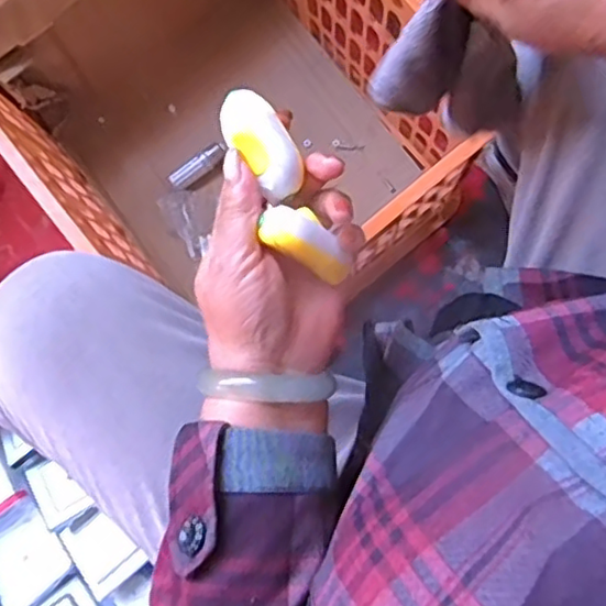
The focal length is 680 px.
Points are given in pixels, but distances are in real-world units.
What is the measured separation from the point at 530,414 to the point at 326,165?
0.16 m

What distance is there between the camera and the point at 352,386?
51.7 centimetres

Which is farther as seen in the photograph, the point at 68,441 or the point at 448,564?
the point at 68,441

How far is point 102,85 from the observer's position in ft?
2.95

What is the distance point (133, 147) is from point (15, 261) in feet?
0.72

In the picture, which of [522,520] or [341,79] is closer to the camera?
[522,520]

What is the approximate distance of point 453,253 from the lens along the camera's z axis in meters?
0.89

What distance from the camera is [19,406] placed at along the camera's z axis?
45.0cm

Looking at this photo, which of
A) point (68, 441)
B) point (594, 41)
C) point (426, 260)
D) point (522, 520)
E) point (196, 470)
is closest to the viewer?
point (522, 520)

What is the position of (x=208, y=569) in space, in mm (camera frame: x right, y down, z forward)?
(-44, 124, 329)

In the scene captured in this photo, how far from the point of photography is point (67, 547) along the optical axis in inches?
30.01

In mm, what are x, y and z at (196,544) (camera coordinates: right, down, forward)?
(-49, 113, 330)

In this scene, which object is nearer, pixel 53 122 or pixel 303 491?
pixel 303 491

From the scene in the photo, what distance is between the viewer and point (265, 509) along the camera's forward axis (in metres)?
0.34

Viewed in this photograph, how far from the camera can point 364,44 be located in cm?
78.8

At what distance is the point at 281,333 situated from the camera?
35.1cm

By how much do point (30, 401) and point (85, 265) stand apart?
94 millimetres

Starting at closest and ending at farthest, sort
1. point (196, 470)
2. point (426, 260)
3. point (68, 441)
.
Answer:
point (196, 470), point (68, 441), point (426, 260)

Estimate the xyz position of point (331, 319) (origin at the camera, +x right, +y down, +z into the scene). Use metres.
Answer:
(0.016, 0.009, 0.373)

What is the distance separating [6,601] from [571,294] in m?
0.69

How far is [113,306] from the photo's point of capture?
1.481 feet

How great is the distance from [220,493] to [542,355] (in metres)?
0.17

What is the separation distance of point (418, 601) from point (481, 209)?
0.71 metres
